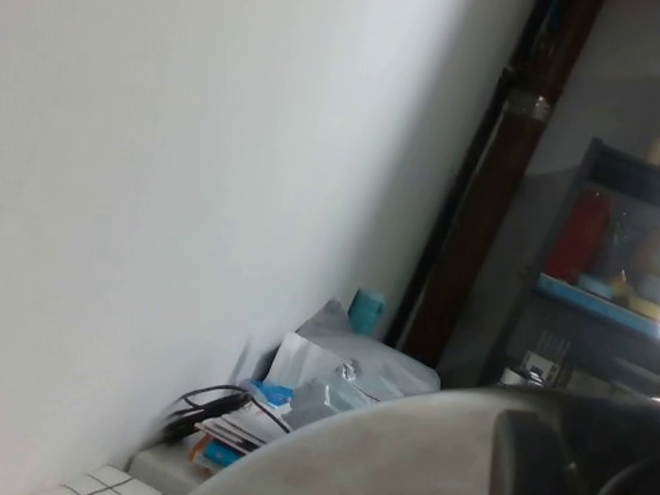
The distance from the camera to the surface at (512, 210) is 2.26 m.
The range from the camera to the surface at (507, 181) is 2.27 m.
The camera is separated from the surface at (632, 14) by 2.19 m.
